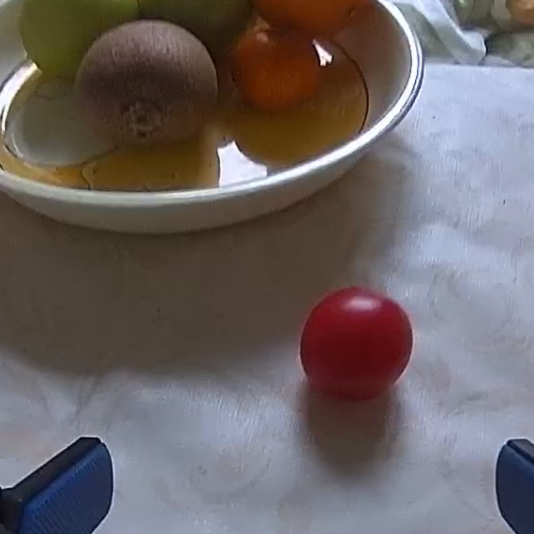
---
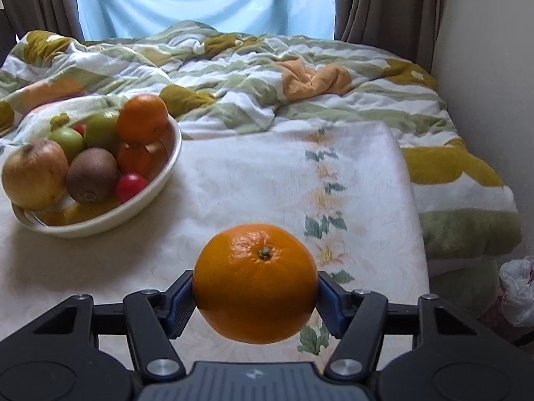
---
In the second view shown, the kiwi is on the left.
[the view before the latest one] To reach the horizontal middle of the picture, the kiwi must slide right.
